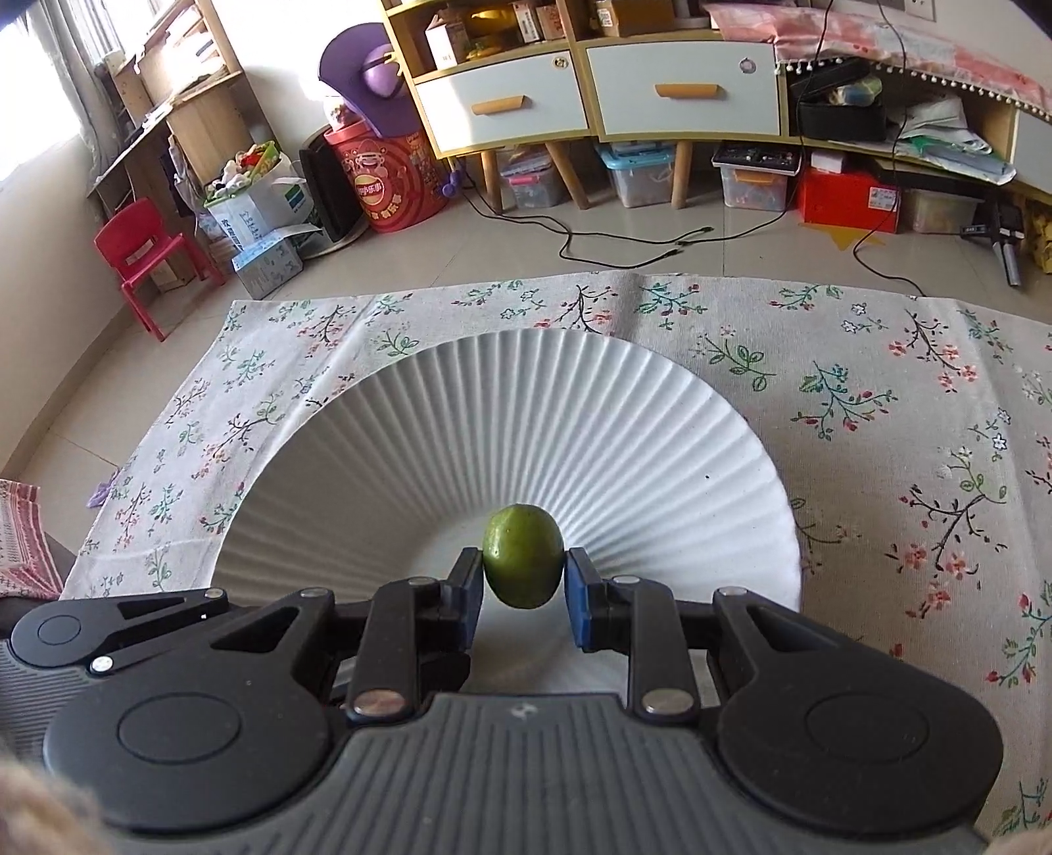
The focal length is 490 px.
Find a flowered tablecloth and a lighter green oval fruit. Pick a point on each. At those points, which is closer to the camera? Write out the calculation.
Flowered tablecloth: at (888, 408), depth ≈ 17.8 cm
Lighter green oval fruit: at (523, 556), depth ≈ 13.3 cm
Compare the depths: 13.3 < 17.8
Closer to the camera: lighter green oval fruit
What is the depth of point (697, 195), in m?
0.957
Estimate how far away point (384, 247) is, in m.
1.198
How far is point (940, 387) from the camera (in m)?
0.173
